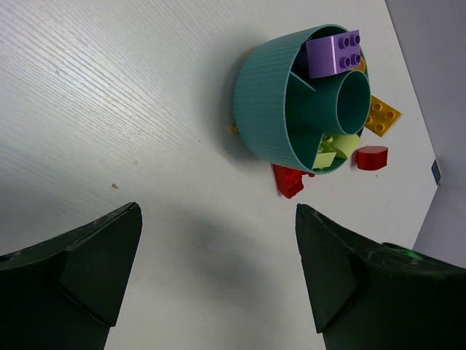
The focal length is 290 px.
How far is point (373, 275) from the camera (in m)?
0.07
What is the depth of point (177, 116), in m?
0.29
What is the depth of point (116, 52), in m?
0.25
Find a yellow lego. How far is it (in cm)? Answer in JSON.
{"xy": [384, 116], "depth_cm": 30.8}
